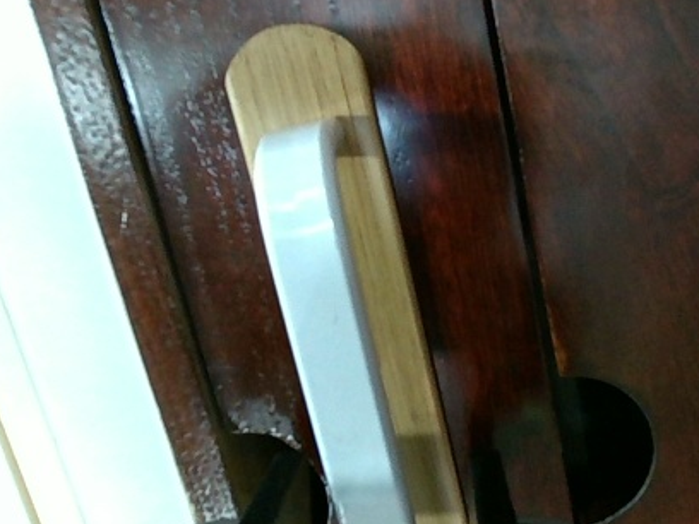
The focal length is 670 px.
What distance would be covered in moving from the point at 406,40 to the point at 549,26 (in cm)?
3.0

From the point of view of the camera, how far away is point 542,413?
15.7 cm

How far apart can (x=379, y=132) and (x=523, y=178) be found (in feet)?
0.11

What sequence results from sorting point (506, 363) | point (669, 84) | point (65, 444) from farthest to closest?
point (65, 444) > point (506, 363) > point (669, 84)

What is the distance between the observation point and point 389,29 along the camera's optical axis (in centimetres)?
14.0

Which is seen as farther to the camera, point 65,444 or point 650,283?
point 65,444

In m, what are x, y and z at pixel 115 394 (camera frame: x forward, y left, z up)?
(0.172, 0.057, -0.032)

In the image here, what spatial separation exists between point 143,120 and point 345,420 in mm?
80

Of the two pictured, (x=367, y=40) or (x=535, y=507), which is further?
(x=535, y=507)

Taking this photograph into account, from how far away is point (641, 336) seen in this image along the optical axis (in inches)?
5.85

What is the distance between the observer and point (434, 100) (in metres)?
0.14

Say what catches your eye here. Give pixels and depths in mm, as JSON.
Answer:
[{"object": "cabinet", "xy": [158, 41], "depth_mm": 148}, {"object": "pale strip", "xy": [389, 283], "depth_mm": 150}, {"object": "white handle", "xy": [328, 367], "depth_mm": 126}]

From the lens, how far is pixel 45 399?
0.573 ft

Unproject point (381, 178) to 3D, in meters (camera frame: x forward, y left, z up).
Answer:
(0.145, -0.007, 0.018)

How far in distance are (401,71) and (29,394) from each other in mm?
120

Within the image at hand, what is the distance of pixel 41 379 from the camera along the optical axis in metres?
0.17

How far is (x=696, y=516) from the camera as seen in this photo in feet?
0.52

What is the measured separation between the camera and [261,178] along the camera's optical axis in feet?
0.40
